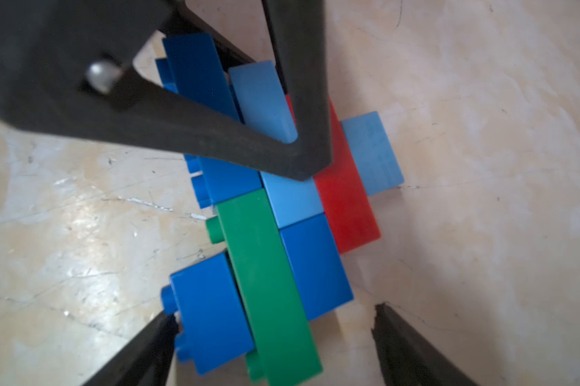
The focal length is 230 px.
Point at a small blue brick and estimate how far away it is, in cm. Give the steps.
Location: (200, 294)
Edge pixels: (182, 323), (241, 304)
Span in pixels = √((241 − 182)² + (323 − 304)²) = 62 px
Actual span ≈ 2.0 cm
Depth = focal length × actual span ÷ span in pixels = 230 × 2.0 ÷ 62 = 7.4 cm
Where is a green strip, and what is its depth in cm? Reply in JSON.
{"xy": [286, 360], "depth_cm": 8.0}
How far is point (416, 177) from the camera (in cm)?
13.6
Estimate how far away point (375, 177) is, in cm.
10.3
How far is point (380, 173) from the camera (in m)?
0.103
